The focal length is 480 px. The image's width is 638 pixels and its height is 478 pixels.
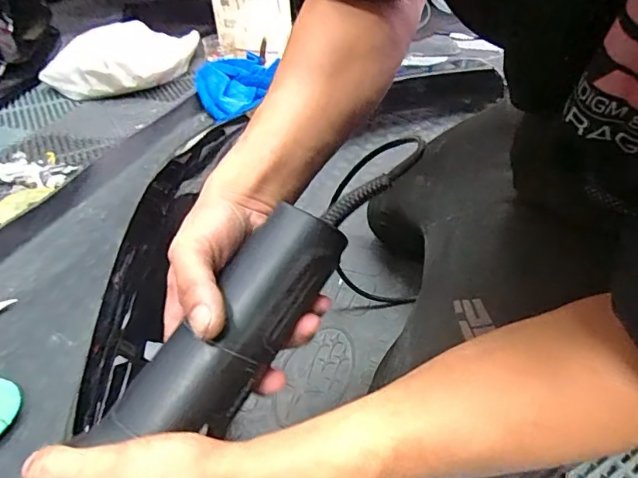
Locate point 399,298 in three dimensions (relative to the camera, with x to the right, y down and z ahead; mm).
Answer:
(115, 82, 656)

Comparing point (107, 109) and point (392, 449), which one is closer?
point (392, 449)

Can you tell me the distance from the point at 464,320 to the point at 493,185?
18.8cm

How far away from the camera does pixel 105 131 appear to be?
3.592ft

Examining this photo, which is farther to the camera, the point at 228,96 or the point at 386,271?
the point at 228,96

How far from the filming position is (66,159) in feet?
3.251

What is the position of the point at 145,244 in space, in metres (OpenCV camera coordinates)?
(-0.264, 0.011, 0.799)

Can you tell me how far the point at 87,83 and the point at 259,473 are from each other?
117.0 centimetres

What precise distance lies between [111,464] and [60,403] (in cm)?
40.0

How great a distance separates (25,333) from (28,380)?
0.271ft

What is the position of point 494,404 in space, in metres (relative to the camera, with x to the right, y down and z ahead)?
(0.089, 0.084, 0.232)

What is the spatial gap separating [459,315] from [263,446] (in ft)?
0.748

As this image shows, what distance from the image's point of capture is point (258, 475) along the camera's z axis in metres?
0.234

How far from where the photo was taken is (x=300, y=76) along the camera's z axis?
38.9cm

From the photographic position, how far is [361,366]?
574 mm

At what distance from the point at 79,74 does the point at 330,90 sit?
40.14 inches

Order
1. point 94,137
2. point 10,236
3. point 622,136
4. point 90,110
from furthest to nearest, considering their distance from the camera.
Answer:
point 90,110
point 94,137
point 10,236
point 622,136

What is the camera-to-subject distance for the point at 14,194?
0.874 meters

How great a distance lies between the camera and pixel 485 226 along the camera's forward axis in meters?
0.472

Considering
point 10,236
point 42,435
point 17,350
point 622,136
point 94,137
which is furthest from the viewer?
point 94,137

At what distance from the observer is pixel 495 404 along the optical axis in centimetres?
23.2

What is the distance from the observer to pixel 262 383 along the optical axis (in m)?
0.312

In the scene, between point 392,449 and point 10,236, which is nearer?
point 392,449
